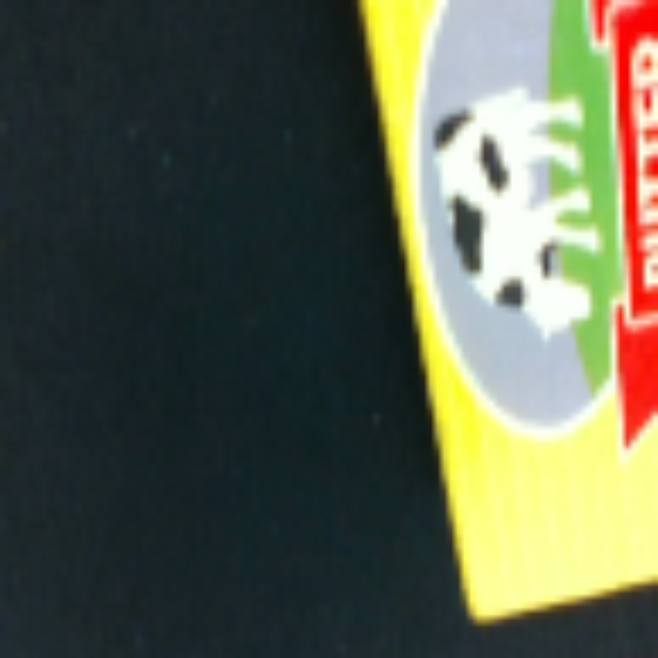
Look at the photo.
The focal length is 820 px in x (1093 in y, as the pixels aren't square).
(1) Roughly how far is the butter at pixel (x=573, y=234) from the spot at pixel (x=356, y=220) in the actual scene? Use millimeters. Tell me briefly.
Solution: About 31 millimeters, straight-line.
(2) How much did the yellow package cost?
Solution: I can't tell the price of the package from this photo.
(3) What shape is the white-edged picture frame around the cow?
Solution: The frame around the cow is an oval.
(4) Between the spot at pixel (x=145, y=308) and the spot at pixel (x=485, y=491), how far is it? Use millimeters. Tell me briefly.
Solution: Best guess: 54 millimeters.
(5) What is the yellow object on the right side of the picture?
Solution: A package of butter
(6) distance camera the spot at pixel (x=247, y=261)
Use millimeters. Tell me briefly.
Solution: Approximately 122 millimeters.
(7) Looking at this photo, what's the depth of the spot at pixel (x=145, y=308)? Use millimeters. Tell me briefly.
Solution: About 123 millimeters from the camera.
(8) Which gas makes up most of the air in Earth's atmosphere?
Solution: Nitrogen
